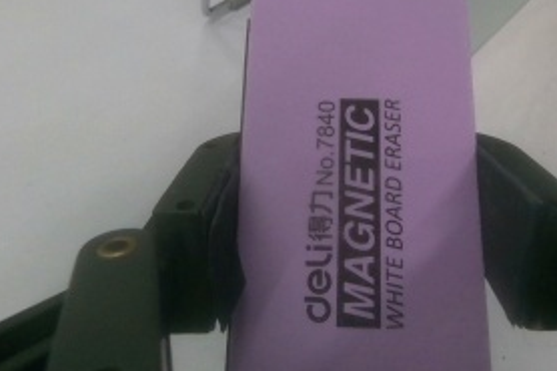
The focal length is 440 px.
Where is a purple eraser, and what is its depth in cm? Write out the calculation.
Position in the image: (361, 305)
Edges: (241, 176), (475, 176)
Size in the image = 475 − 241 = 234 px
Actual size ≈ 4.4 cm
Depth = focal length × actual size / size in the image = 440 × 4.4 / 234 = 8.3 cm
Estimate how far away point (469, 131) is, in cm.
8.3
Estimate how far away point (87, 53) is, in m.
0.27
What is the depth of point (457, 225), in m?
0.08
